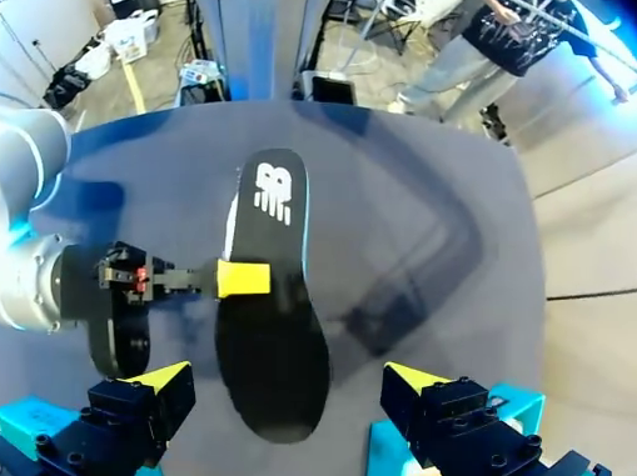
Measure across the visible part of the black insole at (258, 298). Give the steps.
Physical size: about 6.7 cm
Opposite edges: (220, 303), (307, 293)
Apparent size = sqrt((307 - 220)^2 + (303 - 293)^2) = 88 px
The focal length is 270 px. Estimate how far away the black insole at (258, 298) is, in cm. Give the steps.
Depth = focal length * physical size / apparent size = 270 * 6.7 / 88 = 20.6 cm
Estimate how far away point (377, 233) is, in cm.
45.3
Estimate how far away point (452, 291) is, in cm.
45.3
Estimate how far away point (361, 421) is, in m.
0.405
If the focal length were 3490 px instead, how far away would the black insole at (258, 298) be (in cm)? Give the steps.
Depth = focal length * physical size / apparent size = 3490 * 6.7 / 88 = 265.7 cm
